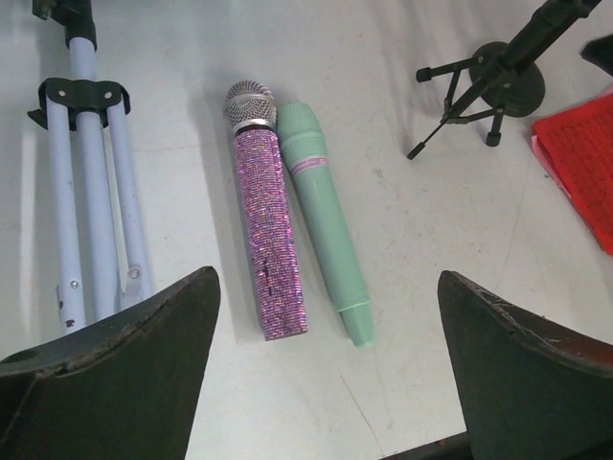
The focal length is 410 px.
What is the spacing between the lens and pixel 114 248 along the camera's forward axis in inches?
12.01

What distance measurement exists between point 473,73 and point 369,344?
37.6cm

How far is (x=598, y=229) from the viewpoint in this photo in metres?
0.489

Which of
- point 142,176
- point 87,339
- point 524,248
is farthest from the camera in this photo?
point 524,248

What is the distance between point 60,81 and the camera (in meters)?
0.328

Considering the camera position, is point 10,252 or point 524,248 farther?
point 524,248

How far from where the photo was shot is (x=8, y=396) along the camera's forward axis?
56 millimetres

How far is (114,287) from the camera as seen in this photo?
0.290 m

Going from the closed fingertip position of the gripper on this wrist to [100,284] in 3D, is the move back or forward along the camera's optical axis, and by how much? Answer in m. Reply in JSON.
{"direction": "forward", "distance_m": 0.139}

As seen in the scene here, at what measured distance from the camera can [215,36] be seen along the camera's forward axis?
0.445m

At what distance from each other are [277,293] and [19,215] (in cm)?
21.6

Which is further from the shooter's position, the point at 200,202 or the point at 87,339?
the point at 200,202

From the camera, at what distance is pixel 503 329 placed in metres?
0.091

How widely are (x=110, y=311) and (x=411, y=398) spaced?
263mm

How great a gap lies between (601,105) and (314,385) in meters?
0.575

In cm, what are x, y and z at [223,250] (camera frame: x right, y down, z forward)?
(-7.3, 1.8, 37.3)

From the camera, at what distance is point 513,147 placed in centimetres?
50.6

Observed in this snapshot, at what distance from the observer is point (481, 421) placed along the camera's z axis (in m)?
0.106

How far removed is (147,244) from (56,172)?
89 mm

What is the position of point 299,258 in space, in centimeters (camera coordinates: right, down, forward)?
(-0.6, 2.7, 38.8)

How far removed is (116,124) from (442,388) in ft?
1.204

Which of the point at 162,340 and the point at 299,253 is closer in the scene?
the point at 162,340

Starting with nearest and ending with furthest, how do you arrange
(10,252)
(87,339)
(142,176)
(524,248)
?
(87,339) < (10,252) < (142,176) < (524,248)

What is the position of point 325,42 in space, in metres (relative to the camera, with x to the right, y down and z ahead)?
(0.022, -0.220, 0.483)

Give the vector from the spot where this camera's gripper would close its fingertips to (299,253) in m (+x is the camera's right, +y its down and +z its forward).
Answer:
(-0.014, 0.004, 0.241)

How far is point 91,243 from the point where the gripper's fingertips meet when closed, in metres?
0.221

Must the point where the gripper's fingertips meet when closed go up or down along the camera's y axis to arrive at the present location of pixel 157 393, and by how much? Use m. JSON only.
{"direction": "down", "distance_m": 0.021}
